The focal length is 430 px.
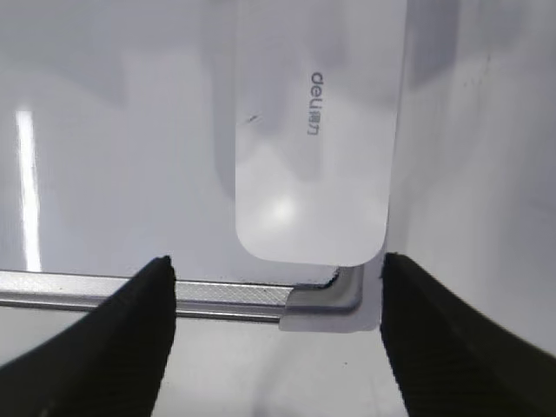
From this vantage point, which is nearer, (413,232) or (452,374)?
(452,374)

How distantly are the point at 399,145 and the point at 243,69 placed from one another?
87mm

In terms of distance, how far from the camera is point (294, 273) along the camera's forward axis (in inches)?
8.50

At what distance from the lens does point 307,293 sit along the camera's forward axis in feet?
0.69

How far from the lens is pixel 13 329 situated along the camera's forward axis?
235 millimetres

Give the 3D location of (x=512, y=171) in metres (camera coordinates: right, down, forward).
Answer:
(0.111, -0.010, 0.205)

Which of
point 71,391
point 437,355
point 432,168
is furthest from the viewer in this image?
point 432,168

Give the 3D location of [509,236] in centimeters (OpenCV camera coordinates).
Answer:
(11.4, 2.2, 21.3)

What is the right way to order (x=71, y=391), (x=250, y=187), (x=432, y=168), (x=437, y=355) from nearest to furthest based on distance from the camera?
1. (x=71, y=391)
2. (x=437, y=355)
3. (x=250, y=187)
4. (x=432, y=168)

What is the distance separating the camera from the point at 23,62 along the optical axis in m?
0.20

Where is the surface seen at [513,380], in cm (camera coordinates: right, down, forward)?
(3.6, 2.9, 6.7)

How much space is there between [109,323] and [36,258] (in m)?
0.17

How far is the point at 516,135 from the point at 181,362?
0.21m

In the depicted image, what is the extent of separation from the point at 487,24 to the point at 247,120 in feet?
0.39

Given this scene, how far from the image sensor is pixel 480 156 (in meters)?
0.20

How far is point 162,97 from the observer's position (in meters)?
0.20

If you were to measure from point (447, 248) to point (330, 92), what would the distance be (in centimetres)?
10.7

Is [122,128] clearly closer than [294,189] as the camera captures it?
No

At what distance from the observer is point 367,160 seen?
0.549 feet

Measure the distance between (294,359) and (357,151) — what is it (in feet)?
0.42

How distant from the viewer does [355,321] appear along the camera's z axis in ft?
0.68

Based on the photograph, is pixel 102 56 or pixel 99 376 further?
pixel 102 56

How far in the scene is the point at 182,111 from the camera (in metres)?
0.20
